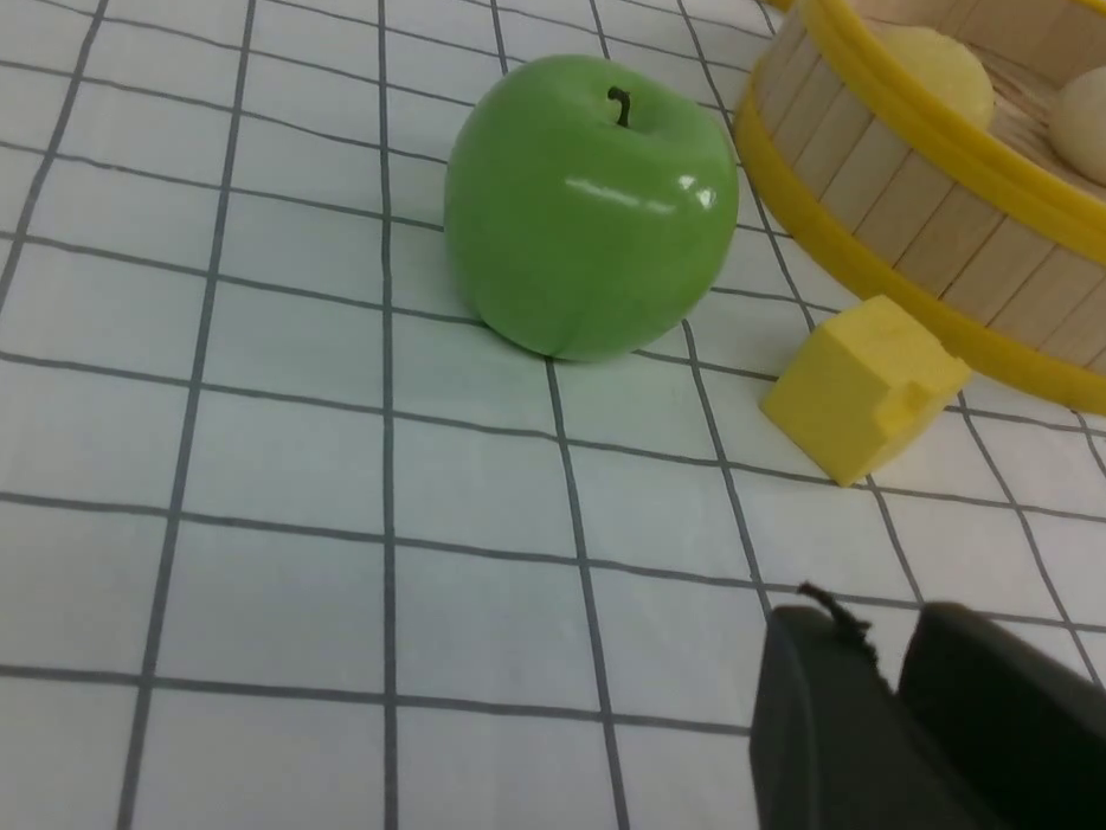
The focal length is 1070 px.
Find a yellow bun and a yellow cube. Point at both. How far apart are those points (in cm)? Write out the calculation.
Yellow bun: at (928, 52), depth ≈ 37.3 cm
Yellow cube: at (870, 381), depth ≈ 28.7 cm
Offset in the image plane ≈ 12.9 cm
Depth offset = 37.3 − 28.7 = 8.6 cm
Total distance = √(offset in the image plane² + depth offset²) = √(12.9² + 8.6²) = 15.5 cm
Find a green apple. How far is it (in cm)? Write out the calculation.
Pixel: (591, 168)
Edge pixels: (520, 345), (648, 78)
Size in the image = √((648 − 520)² + (345 − 78)²) = 296 px
True size ≈ 7.8 cm
Depth = focal length × true size ÷ size in the image = 1070 × 7.8 ÷ 296 = 28.2 cm
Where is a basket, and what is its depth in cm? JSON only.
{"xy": [1045, 265], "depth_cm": 33.4}
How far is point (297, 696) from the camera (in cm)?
21.3
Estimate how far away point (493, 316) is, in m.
0.294
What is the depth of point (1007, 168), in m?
0.325
